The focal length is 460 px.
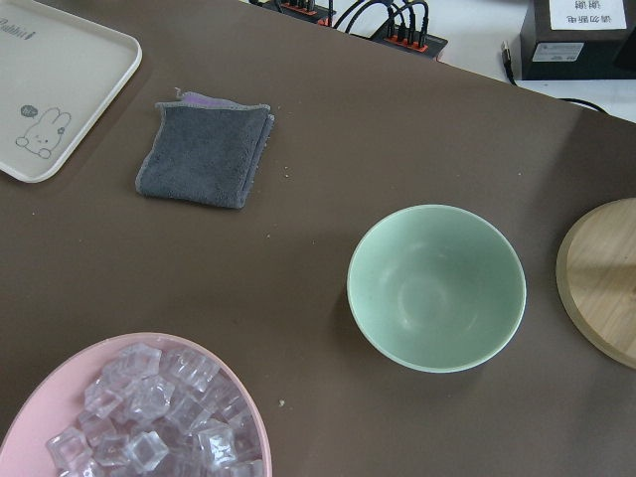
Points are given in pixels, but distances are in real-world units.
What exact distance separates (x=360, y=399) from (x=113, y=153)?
1.256 feet

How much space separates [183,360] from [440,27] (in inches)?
21.68

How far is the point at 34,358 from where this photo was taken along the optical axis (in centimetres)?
44.9

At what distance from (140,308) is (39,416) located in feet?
0.428

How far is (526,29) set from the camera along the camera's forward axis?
1.903ft

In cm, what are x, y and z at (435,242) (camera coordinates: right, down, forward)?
(10.1, 0.5, 39.7)

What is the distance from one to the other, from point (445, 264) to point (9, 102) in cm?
57.1

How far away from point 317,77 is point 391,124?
0.107 meters

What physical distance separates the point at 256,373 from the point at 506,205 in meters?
0.276

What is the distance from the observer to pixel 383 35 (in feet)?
1.997

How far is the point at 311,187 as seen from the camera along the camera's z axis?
46.9cm

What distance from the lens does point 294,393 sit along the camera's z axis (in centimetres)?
39.8

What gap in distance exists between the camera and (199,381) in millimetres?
332

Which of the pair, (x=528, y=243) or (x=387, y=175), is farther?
(x=387, y=175)

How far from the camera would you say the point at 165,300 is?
1.473ft

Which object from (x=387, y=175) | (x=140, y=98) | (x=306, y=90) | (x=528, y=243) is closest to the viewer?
(x=528, y=243)

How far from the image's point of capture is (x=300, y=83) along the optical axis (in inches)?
20.44

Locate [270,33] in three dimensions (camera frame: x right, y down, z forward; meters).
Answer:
(-0.058, -0.246, 0.554)

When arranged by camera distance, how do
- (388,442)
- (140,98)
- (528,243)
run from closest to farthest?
(388,442) → (528,243) → (140,98)

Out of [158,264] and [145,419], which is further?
[158,264]

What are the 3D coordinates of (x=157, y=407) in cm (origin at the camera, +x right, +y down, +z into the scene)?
(-12.0, 12.7, 34.1)

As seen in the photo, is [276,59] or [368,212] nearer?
[368,212]

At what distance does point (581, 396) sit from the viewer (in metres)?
0.362
